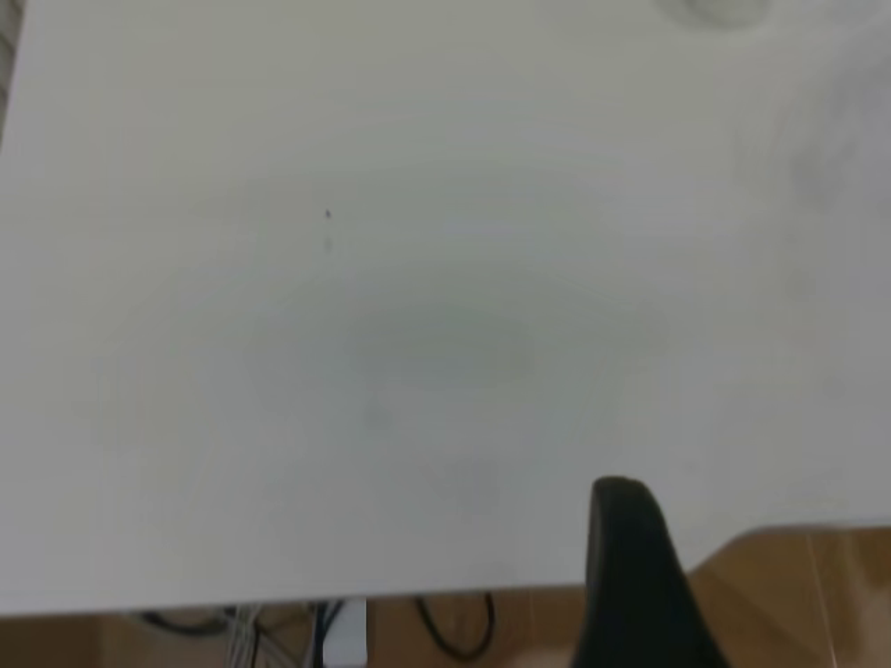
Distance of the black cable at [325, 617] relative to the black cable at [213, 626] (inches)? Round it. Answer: 7
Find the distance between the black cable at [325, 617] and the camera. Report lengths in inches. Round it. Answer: 48
